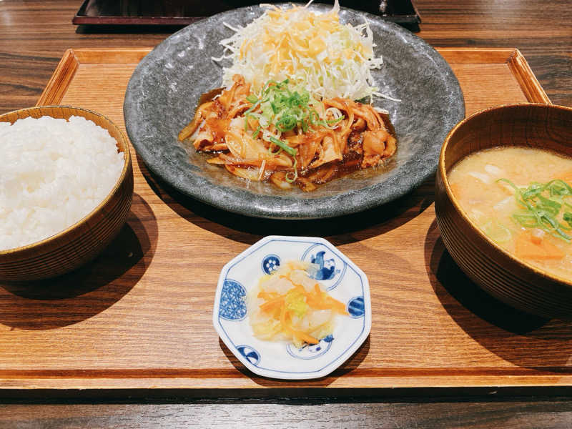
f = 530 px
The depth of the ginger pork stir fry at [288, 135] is 41 centimeters.
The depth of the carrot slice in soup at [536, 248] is 28 centimeters.
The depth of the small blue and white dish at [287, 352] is 29 centimeters.
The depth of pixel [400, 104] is 46 centimeters.
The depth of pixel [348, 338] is 29 centimeters.
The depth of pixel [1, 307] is 32 centimeters.
